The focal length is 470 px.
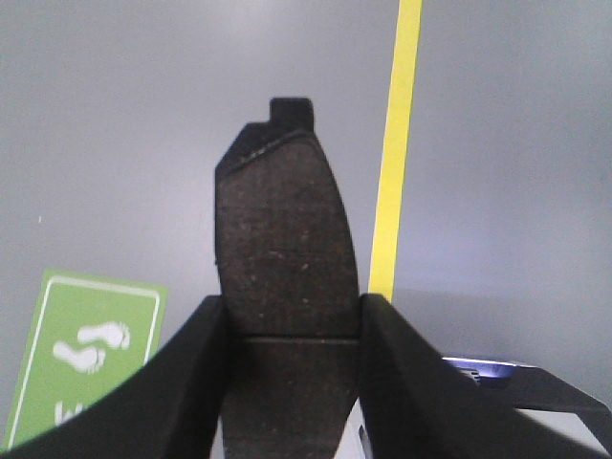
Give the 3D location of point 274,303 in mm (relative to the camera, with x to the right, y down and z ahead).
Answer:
(-5, 23, 113)

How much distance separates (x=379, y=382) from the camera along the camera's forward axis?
99mm

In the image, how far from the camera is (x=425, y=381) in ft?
0.271

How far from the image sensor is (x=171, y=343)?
0.096 metres

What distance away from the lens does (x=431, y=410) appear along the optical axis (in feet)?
0.246

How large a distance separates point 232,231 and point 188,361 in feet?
0.104

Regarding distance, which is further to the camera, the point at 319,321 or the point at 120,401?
the point at 319,321

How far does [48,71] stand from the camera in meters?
1.203

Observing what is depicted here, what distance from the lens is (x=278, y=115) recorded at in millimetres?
114

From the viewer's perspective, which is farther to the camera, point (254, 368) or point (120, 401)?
point (254, 368)

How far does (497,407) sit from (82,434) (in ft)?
0.209

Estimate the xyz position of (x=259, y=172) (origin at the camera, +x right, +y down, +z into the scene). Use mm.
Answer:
(-8, -8, 106)

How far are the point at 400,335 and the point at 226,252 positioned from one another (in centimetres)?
4.3

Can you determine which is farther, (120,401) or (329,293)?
(329,293)

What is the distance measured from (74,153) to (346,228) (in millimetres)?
1122

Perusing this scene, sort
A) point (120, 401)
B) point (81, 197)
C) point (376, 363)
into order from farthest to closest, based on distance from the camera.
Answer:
point (81, 197)
point (376, 363)
point (120, 401)

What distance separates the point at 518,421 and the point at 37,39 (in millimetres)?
1510

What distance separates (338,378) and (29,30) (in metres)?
1.611

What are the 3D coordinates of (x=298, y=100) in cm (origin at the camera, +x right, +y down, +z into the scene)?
(0.1, -2.7, 12.0)

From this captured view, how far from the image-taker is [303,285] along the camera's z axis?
0.367 ft

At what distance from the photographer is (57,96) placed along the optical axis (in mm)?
1168

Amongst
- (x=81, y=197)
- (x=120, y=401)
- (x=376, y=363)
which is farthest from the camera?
(x=81, y=197)

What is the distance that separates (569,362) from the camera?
45.58 inches
